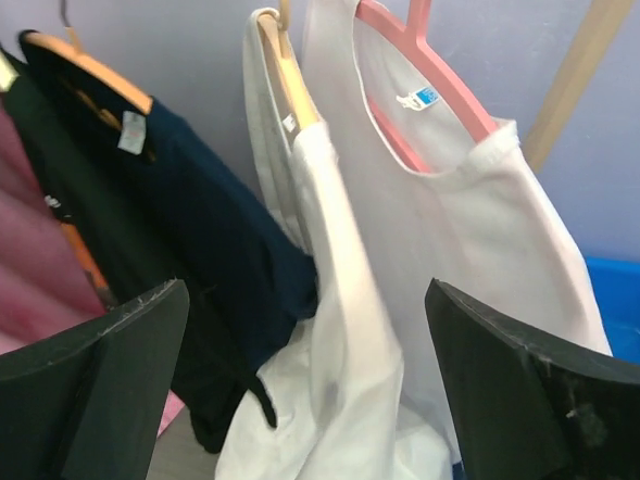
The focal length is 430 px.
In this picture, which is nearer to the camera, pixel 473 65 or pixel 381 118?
pixel 381 118

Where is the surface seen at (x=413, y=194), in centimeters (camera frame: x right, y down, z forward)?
(6.9, -3.3, 31.8)

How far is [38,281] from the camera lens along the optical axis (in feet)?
1.504

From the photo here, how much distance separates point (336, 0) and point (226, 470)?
0.560 metres

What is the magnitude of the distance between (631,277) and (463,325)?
64.4 centimetres

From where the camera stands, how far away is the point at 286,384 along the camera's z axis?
1.841 ft

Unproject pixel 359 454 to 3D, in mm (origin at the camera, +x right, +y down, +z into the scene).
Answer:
(27, 148, 293)

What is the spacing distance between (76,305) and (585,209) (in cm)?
67.0

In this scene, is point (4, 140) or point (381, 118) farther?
point (4, 140)

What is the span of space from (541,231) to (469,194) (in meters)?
0.049

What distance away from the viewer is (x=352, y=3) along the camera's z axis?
0.346 m

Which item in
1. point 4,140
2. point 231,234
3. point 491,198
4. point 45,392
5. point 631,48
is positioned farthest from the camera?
point 4,140

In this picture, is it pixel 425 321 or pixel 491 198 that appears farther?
pixel 425 321

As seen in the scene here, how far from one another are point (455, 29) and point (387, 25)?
0.591 ft

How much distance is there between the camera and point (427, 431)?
0.510 meters

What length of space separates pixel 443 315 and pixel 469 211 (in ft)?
0.472

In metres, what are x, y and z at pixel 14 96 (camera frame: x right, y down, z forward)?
(-0.189, -0.089, 0.257)

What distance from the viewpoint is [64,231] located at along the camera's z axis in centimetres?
48.3

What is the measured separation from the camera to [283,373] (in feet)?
1.833

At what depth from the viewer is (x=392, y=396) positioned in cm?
27.7

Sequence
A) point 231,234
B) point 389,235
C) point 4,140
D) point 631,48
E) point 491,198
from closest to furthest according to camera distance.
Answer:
point 491,198 < point 231,234 < point 389,235 < point 631,48 < point 4,140

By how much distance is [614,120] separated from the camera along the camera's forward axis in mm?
482

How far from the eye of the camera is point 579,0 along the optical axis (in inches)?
15.80
